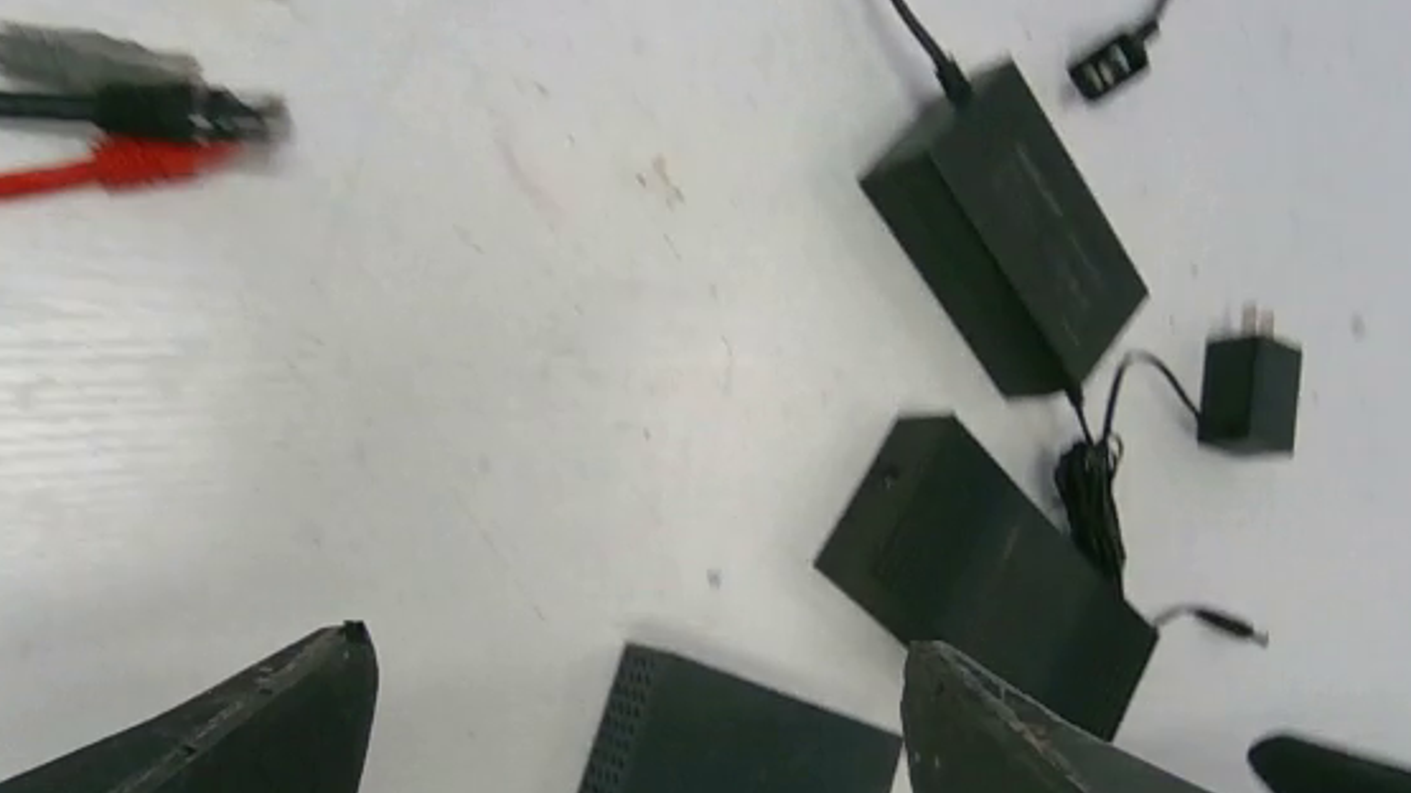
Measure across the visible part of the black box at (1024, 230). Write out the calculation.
Physical size: about 6.4 cm
Edge pixels: (934, 290), (1086, 189)
Apparent size = sqrt((1086 - 934)^2 + (290 - 189)^2) = 182 px
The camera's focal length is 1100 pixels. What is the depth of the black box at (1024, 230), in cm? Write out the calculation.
Depth = focal length * physical size / apparent size = 1100 * 6.4 / 182 = 38.7 cm
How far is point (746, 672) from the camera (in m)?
0.365
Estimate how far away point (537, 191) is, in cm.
32.8
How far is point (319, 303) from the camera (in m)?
0.296
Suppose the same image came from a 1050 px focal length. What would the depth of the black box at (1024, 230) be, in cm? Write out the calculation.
Depth = focal length * physical size / apparent size = 1050 * 6.4 / 182 = 36.9 cm
